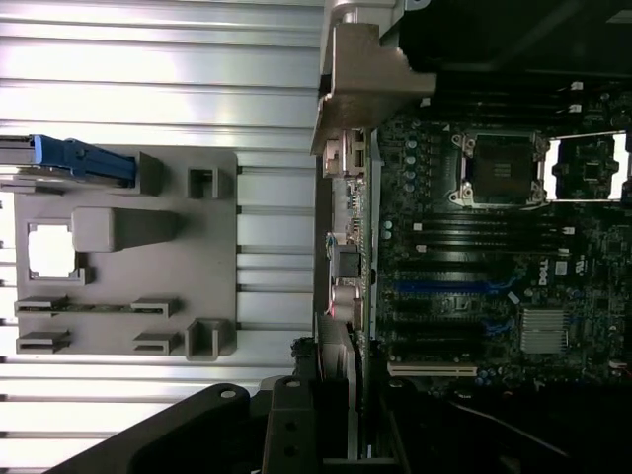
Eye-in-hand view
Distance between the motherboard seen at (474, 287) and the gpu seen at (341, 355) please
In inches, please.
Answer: 11.6in
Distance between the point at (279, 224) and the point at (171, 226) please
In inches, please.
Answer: 4.2in
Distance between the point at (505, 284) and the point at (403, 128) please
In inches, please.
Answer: 7.2in
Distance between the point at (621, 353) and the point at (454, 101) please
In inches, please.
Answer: 12.2in
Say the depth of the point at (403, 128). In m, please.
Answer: 0.372m
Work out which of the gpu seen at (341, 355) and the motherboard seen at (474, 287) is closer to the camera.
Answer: the gpu
